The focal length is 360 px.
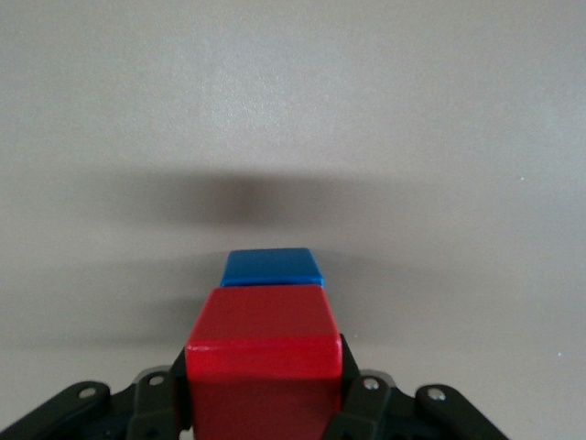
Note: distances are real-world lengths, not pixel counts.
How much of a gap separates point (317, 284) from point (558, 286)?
0.597ft

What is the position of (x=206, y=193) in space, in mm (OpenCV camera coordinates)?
(-51, -16, 203)

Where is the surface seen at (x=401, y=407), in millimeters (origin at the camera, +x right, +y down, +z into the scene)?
(33, 58, 109)

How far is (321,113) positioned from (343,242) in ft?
0.253

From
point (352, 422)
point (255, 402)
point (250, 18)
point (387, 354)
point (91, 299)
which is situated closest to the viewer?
point (352, 422)

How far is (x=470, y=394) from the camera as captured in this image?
248 mm

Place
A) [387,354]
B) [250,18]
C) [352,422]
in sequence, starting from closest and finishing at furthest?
[352,422], [250,18], [387,354]

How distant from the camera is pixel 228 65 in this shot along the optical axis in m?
0.190

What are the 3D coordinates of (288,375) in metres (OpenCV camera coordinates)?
(-0.002, 0.053, 0.121)

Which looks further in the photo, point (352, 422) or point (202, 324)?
point (202, 324)

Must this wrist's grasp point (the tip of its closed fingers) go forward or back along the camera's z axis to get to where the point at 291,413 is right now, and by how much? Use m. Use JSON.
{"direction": "back", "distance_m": 0.040}

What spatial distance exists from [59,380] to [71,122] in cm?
15.7

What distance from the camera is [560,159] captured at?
21.9cm

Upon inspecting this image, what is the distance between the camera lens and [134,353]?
0.716 feet

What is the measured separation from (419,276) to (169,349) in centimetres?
16.4

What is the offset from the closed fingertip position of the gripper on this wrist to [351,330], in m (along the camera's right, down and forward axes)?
(0.047, 0.011, 0.065)

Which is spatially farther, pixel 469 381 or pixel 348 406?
pixel 469 381

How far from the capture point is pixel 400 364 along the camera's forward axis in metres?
0.238

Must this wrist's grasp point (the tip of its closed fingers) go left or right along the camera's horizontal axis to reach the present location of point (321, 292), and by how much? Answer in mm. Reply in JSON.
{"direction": "right", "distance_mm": 23}

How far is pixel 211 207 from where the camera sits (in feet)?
0.671

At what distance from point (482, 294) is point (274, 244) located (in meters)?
0.142

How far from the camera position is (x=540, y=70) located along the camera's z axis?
206mm

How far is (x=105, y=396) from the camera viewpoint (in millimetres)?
110

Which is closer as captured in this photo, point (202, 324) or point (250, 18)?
point (202, 324)

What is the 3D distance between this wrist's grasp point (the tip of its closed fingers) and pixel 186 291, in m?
0.076

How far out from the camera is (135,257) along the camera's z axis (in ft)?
0.677

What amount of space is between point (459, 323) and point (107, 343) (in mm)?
226
